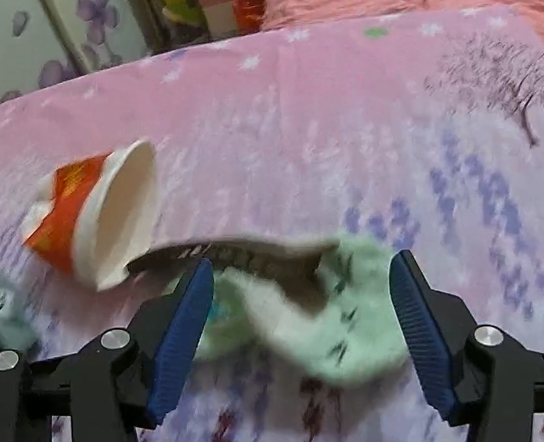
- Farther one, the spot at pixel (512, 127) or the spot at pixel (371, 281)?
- the spot at pixel (512, 127)
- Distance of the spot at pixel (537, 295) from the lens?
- 142mm
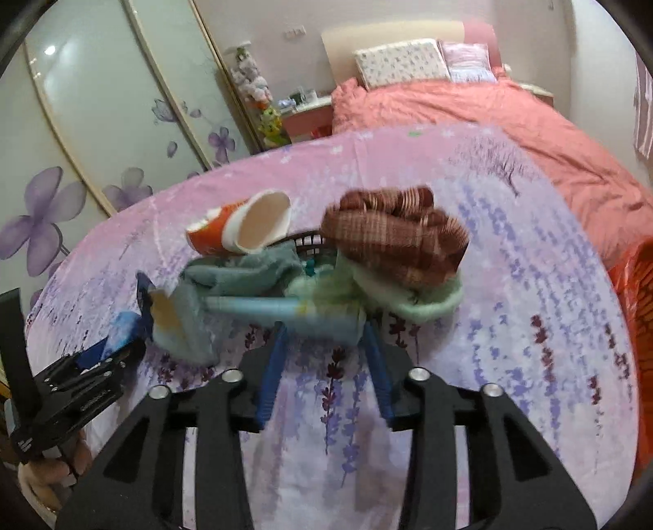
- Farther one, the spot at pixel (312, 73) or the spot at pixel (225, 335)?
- the spot at pixel (312, 73)
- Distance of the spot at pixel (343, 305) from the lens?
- 129mm
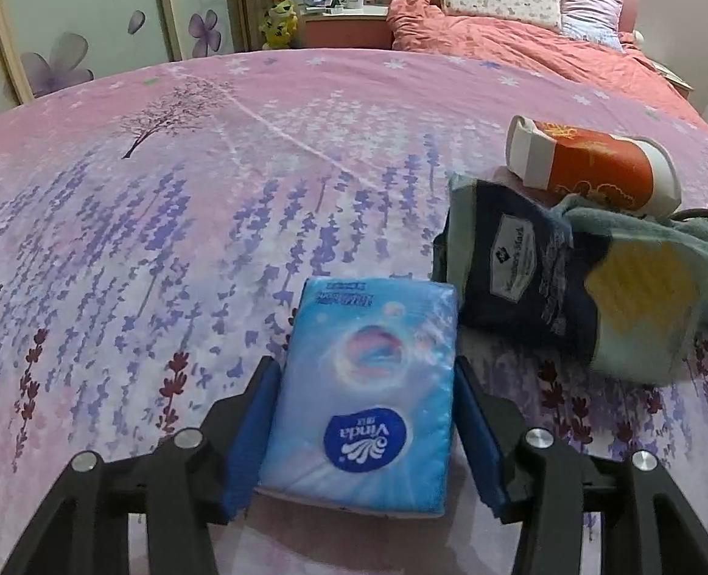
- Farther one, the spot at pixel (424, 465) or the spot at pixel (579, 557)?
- the spot at pixel (424, 465)
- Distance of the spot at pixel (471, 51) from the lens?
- 1045mm
